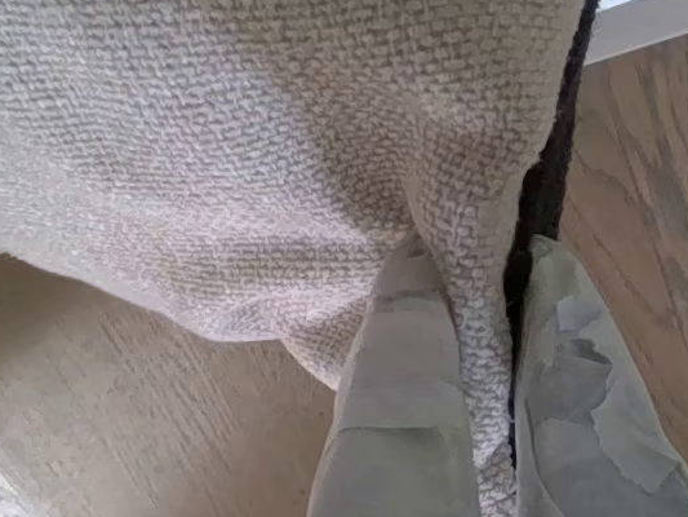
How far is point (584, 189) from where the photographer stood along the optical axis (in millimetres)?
317

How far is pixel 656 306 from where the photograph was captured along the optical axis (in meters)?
0.32

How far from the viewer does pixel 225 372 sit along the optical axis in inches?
18.60

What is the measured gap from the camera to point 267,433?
479 millimetres

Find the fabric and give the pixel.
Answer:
(151, 32)

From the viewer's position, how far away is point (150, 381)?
50.8cm

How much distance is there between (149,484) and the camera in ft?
1.84

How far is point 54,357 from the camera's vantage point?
543 mm
